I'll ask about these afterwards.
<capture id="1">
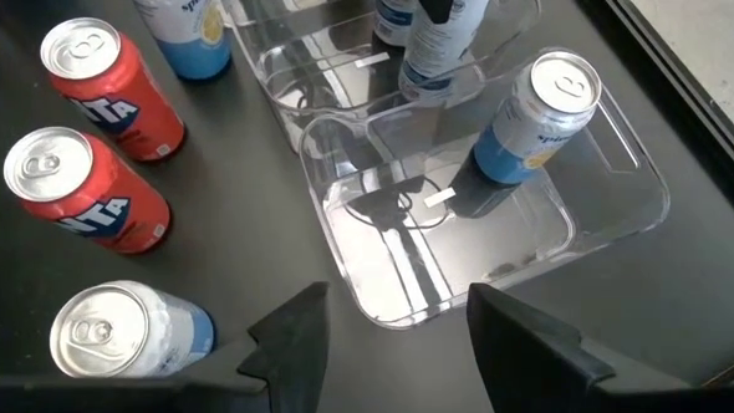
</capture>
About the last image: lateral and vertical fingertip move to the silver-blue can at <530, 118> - right by 4.7 in, then up by 1.0 in
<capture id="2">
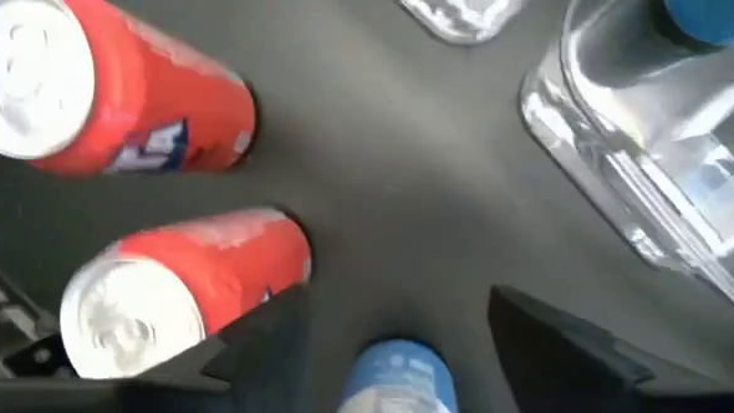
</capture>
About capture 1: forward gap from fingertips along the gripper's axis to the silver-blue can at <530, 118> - 8.8 in
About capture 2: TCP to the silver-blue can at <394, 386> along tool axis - 2.4 in
